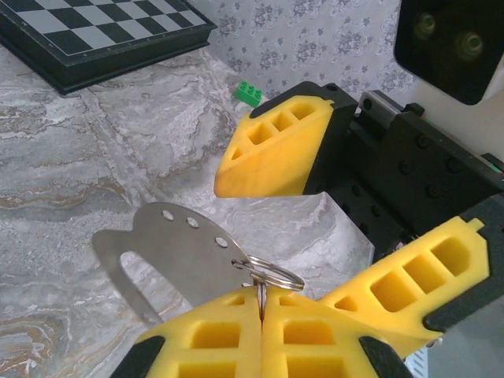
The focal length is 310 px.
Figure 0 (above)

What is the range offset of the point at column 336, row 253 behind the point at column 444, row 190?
~35.0 cm
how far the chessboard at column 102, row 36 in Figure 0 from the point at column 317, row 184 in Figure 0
~40.8 cm
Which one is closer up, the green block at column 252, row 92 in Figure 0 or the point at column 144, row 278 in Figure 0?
the point at column 144, row 278 in Figure 0
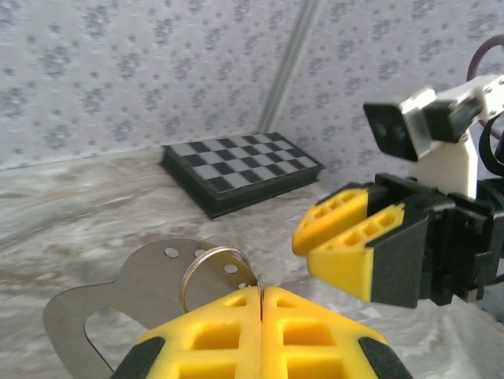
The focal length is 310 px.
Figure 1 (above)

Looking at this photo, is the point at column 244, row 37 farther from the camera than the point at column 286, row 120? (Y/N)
N
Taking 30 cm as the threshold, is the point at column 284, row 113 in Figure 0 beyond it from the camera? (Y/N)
N
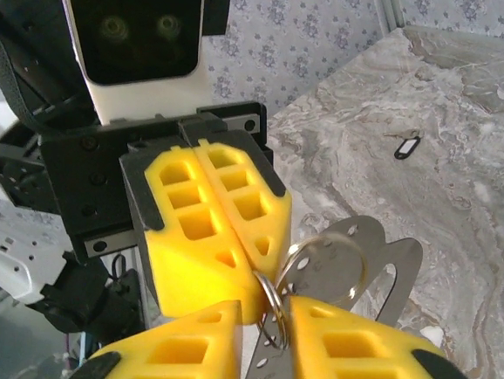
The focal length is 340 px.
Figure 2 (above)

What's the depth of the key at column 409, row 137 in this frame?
~49.9 cm
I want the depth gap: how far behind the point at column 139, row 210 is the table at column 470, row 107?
~37.4 cm
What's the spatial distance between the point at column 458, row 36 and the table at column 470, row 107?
~21.4 cm
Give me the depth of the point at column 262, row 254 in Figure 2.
~10.6 cm
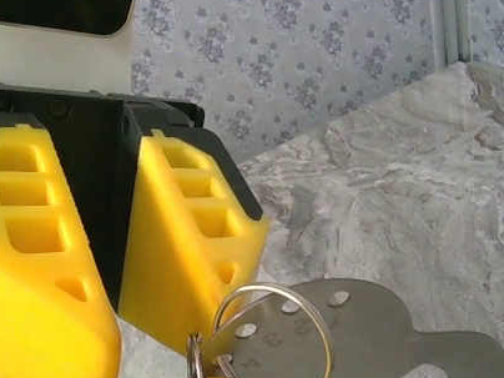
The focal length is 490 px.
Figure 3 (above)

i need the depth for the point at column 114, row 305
~15.2 cm
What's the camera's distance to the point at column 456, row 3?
~77.7 cm
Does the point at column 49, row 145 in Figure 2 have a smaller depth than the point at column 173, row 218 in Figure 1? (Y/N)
Y
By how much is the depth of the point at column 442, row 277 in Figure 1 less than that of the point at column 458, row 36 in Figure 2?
42.0 cm
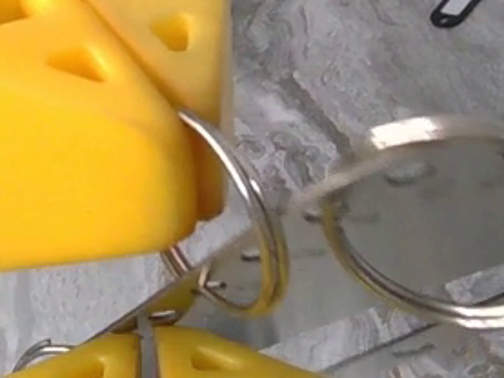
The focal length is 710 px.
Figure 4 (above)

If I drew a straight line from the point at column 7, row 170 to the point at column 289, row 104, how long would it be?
~41.9 cm
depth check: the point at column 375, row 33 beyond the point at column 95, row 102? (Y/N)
Y
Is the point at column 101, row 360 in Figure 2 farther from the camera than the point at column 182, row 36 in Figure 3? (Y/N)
N
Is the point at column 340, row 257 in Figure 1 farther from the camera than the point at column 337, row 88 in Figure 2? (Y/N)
N
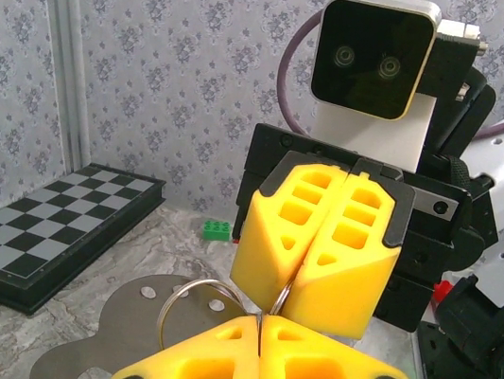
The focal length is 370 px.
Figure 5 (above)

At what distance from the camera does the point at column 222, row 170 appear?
~78.2 cm
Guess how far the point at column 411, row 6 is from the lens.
~13.8 cm
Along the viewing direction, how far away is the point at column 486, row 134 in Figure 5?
~28.5 cm
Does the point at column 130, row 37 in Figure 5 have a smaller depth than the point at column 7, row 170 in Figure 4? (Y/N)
N
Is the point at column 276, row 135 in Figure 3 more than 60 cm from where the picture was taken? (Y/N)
Y
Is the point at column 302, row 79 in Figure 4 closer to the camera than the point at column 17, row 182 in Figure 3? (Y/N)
N
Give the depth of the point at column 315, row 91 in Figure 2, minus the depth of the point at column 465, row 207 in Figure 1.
54.1 cm
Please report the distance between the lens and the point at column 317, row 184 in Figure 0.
~18.2 cm
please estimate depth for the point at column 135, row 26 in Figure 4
~7.5 cm
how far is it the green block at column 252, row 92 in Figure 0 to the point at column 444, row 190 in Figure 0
~50.5 cm
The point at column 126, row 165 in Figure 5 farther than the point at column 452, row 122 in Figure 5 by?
~61.4 cm
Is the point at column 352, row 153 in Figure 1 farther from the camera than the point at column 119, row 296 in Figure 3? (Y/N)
Y
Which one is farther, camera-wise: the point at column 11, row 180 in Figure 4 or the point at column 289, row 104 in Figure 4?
the point at column 289, row 104 in Figure 4
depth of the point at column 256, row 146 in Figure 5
~17.6 cm
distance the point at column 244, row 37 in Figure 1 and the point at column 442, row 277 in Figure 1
~65.9 cm
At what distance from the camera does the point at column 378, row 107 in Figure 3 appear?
~74.3 cm
